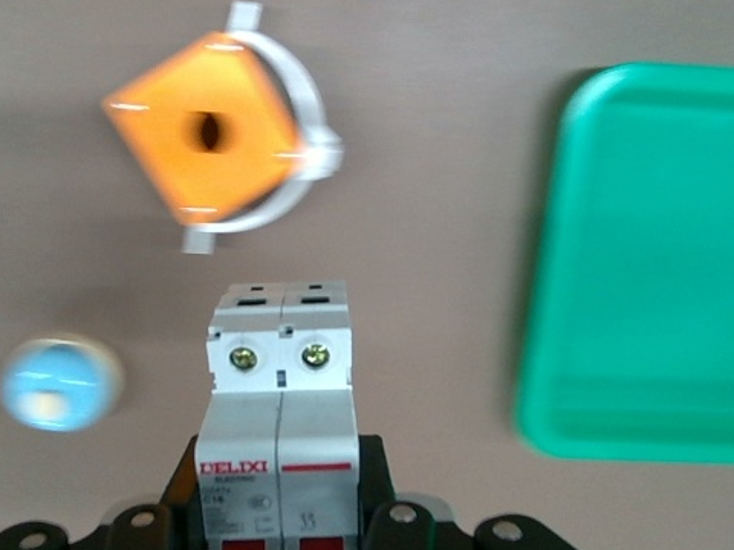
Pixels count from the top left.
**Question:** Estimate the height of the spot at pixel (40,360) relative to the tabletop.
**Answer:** 1.1 inches.

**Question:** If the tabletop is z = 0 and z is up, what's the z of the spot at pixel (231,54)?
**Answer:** 2.5 inches.

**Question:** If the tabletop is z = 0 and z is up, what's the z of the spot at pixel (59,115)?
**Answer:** 0.0 inches.

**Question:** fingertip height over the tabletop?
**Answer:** 9.2 inches.

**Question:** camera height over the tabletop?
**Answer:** 14.7 inches.

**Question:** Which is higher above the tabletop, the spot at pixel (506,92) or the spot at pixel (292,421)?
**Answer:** The spot at pixel (292,421).

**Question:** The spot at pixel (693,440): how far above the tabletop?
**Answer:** 1.0 inches.

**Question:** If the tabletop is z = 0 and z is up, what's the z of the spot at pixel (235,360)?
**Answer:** 9.4 inches.

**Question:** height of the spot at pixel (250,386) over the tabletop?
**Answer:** 9.5 inches.

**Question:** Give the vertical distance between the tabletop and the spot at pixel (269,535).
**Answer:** 10.4 inches.

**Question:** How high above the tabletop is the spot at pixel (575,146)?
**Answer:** 0.9 inches.

